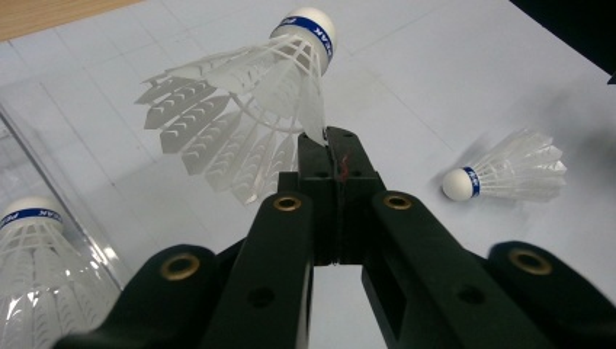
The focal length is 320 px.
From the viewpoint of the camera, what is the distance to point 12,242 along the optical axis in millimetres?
159

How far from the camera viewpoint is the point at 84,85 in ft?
0.776

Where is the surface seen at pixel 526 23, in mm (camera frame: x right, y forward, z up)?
(287, 412, 199)

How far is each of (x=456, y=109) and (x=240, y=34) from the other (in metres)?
0.224

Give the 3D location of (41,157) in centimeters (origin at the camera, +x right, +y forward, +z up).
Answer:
(-17.6, 20.6, 1.1)

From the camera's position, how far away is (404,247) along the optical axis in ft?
0.207

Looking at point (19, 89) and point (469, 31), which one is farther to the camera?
point (469, 31)

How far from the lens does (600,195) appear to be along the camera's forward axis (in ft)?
0.998

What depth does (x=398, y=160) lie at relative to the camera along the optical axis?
0.887 ft

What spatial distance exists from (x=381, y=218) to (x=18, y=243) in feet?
0.620

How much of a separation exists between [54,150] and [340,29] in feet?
0.899

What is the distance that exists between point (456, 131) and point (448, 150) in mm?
27

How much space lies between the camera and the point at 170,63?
26.3cm

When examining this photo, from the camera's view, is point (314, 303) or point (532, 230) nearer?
point (314, 303)

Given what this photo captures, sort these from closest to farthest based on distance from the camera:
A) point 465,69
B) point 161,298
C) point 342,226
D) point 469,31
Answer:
point 161,298 → point 342,226 → point 465,69 → point 469,31

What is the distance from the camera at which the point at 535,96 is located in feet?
1.153

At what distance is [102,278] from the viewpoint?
0.585 ft

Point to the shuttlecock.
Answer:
(247,93)
